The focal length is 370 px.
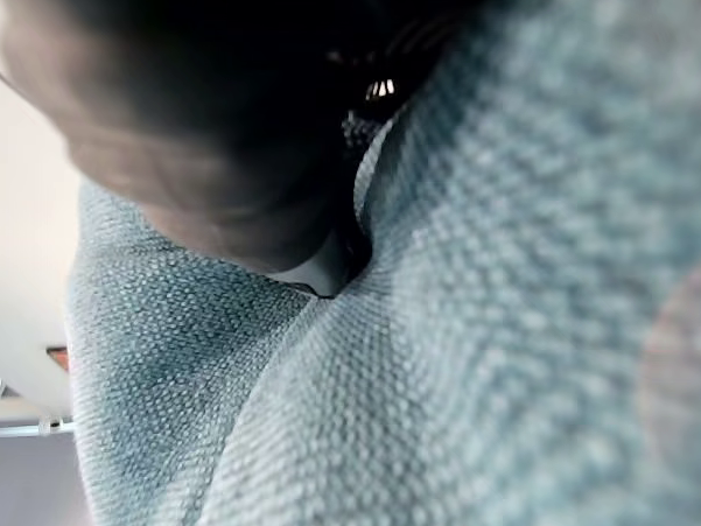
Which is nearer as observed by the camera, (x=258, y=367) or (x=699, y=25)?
(x=699, y=25)

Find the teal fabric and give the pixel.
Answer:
(505, 328)

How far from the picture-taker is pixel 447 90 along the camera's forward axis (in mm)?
65

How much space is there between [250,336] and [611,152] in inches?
3.24

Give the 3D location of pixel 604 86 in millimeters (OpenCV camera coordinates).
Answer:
(31, -22, 47)

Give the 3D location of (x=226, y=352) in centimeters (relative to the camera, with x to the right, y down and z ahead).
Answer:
(-3.2, 2.3, 9.4)

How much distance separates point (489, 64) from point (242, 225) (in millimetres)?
49

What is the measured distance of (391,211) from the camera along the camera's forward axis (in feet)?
0.249

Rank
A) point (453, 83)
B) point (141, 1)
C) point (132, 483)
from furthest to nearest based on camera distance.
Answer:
point (132, 483) → point (453, 83) → point (141, 1)

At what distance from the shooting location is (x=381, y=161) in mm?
84

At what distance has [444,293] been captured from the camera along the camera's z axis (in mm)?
60

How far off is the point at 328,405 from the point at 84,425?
7.4 cm

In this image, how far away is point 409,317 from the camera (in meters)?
0.066

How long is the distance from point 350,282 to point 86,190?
8.9 centimetres

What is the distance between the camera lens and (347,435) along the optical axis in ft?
0.198

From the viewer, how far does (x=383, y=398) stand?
62mm

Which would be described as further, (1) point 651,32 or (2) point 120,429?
(2) point 120,429

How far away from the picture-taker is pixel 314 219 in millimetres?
75
